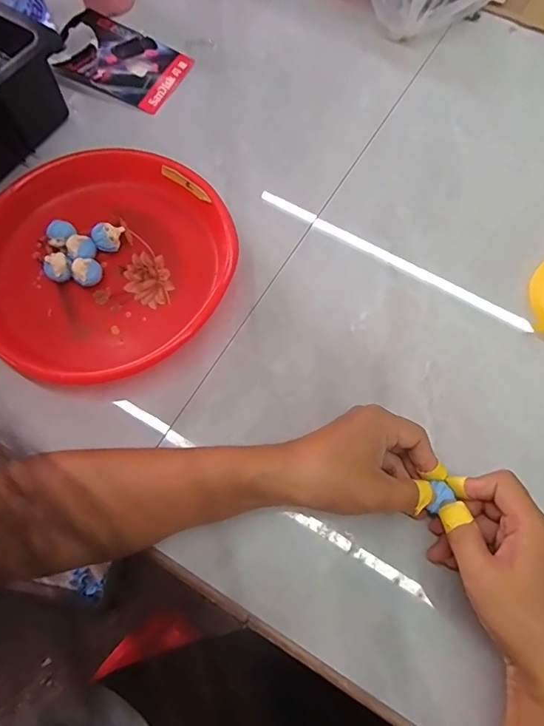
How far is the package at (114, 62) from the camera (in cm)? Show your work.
Edge pixels: (60, 33), (178, 86)
Real size ≈ 15.8 cm
Size in the image = √((178 − 60)² + (86 − 33)²) = 129 px
Focal length ≈ 460 px
Depth = focal length × real size / size in the image = 460 × 15.8 / 129 = 56.3 cm
